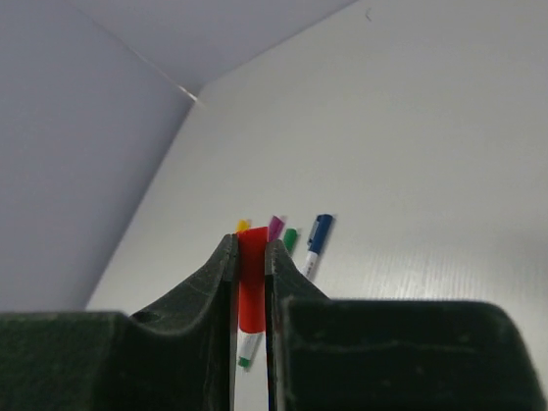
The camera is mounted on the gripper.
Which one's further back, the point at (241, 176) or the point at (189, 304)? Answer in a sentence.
The more distant is the point at (241, 176).
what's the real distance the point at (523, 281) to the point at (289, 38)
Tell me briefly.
About 59cm, straight-line.
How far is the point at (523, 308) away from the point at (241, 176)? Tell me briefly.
roughly 39cm
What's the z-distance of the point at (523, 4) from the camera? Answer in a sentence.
I'd estimate 35cm.
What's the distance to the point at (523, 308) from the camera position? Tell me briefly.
23cm from the camera.
